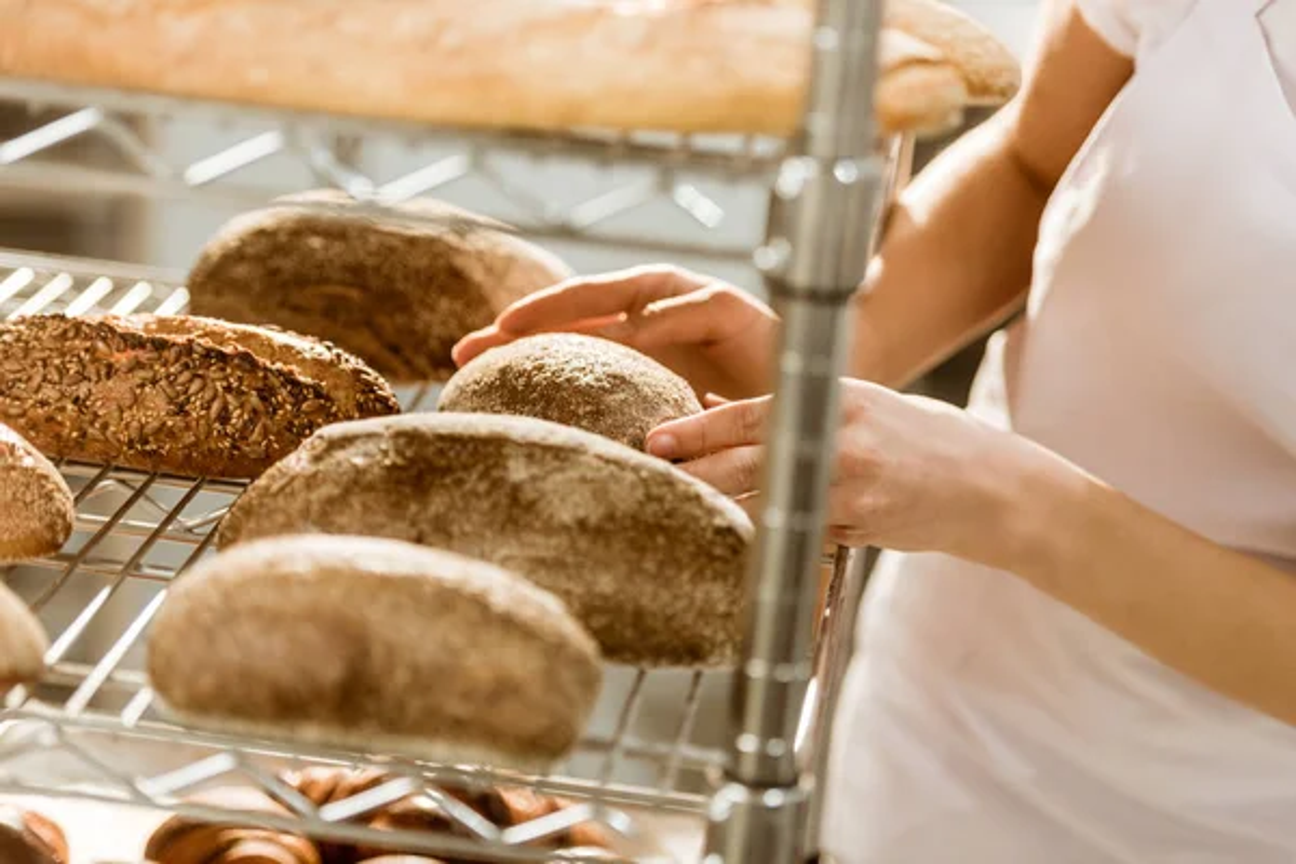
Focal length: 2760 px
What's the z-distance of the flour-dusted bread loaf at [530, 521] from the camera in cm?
113.3 centimeters.
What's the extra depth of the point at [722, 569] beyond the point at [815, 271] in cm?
15.8 centimeters.
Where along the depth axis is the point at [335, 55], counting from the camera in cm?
100.9 centimeters.
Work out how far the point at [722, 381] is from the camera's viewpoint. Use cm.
152.9 centimeters.
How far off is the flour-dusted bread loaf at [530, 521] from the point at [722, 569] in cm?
8.1 centimeters.
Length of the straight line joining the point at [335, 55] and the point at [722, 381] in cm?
55.4 centimeters.
